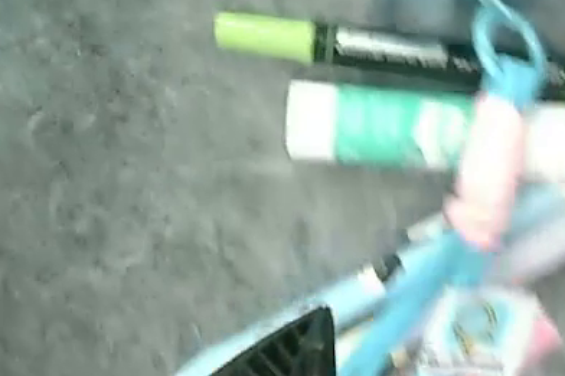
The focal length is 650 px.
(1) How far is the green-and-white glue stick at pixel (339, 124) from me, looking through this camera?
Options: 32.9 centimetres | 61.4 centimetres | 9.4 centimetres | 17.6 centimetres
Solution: 17.6 centimetres
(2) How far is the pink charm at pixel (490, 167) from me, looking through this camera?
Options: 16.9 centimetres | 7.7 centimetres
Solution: 16.9 centimetres
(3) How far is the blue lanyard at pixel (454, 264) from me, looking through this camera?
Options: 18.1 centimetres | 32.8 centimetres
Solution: 18.1 centimetres
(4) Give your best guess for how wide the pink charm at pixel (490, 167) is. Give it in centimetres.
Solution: 1.6 centimetres
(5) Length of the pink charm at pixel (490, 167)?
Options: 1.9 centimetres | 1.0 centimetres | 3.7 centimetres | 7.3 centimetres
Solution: 3.7 centimetres
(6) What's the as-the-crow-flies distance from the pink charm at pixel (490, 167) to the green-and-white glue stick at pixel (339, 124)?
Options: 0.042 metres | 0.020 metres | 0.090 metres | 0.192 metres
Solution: 0.042 metres
